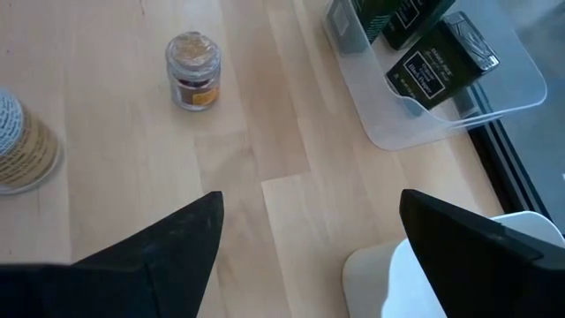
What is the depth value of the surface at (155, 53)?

260 millimeters or so.

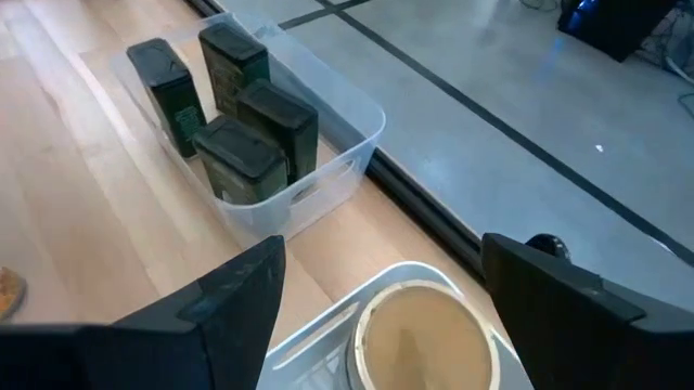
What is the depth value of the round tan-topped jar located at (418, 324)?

148 millimeters or so.

